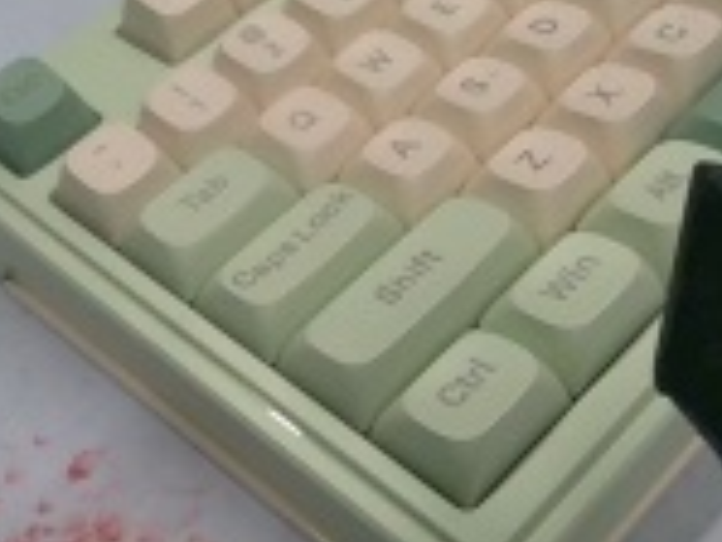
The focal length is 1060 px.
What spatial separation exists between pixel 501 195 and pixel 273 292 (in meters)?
0.04

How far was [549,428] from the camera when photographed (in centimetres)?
14.9

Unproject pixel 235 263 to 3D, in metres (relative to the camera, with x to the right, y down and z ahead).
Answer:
(-0.020, -0.001, 0.165)

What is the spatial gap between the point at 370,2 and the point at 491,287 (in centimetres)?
6.9

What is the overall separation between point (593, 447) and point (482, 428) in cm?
1.6

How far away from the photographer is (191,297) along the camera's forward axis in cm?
16.8

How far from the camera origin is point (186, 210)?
0.17 m

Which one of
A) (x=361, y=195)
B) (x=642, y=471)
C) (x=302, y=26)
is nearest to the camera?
(x=642, y=471)

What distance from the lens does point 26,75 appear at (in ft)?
0.63

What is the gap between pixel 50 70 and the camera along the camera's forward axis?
19.3cm

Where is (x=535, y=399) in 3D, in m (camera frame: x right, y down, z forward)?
(0.023, 0.017, 0.146)

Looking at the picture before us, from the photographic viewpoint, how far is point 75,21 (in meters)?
0.27

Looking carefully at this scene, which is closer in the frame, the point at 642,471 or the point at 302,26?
the point at 642,471

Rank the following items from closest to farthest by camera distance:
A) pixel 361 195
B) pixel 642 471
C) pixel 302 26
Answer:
pixel 642 471 → pixel 361 195 → pixel 302 26

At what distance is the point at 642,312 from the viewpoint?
15.8 cm

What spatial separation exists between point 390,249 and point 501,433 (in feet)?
0.12

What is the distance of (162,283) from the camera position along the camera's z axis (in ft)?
0.56

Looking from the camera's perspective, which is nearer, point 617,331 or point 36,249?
point 617,331

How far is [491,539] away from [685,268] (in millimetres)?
51

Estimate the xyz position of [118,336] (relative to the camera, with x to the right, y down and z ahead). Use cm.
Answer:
(-4.1, 1.1, 17.5)

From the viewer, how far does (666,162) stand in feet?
0.56
